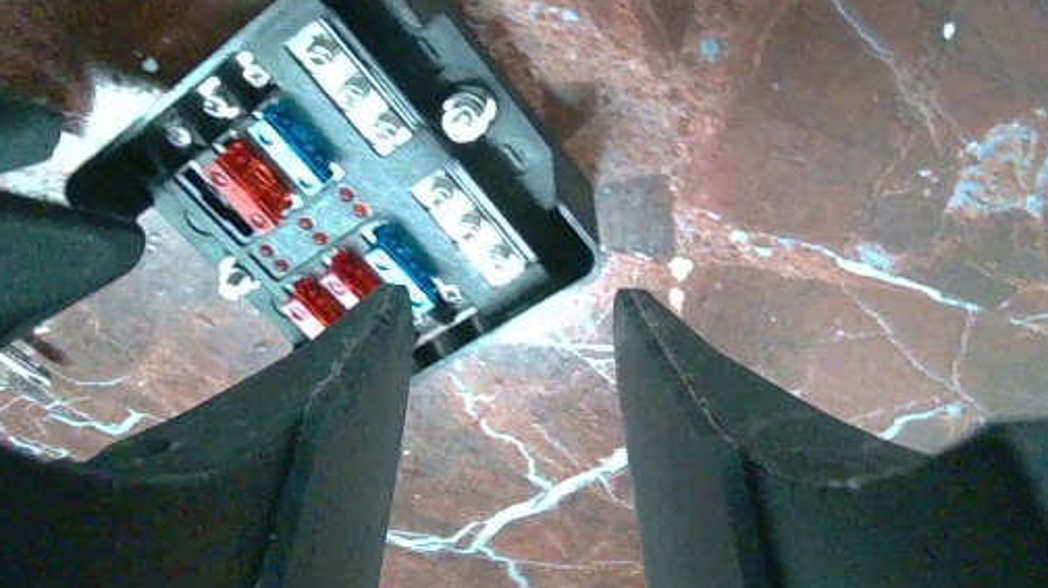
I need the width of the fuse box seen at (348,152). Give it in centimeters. 8.3 cm.
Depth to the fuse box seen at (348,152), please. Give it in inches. 6.9 in.
